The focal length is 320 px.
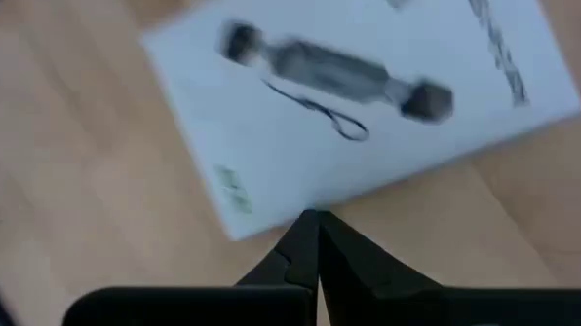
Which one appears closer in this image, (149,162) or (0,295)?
(149,162)

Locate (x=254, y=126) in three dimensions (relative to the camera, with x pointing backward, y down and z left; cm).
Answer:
(-11.8, -1.4, 1.3)

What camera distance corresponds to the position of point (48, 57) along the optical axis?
0.460 feet

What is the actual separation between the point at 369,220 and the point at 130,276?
0.110 metres

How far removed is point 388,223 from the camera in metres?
0.112

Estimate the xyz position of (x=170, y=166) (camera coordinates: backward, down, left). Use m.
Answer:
(-0.131, 0.002, 0.051)

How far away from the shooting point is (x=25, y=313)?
0.519ft

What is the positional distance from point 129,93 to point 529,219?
0.157m

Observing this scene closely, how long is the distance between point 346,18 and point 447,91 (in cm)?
4.1

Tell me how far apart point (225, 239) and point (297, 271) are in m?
0.071

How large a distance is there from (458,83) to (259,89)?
6.6cm

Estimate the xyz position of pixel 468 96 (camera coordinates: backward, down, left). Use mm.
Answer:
(-100, -21, -56)

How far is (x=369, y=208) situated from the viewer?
113mm

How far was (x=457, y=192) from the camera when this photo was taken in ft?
0.348

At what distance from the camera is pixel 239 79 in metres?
0.118

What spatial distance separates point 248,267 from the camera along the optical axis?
0.126m

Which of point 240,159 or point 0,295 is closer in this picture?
point 240,159

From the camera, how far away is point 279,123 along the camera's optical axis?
115 mm

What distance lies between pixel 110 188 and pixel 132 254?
31 millimetres

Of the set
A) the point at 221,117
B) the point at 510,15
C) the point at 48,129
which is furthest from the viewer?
the point at 48,129

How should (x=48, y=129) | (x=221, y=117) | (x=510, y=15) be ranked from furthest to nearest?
(x=48, y=129) > (x=221, y=117) > (x=510, y=15)

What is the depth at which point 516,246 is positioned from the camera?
10.3 cm
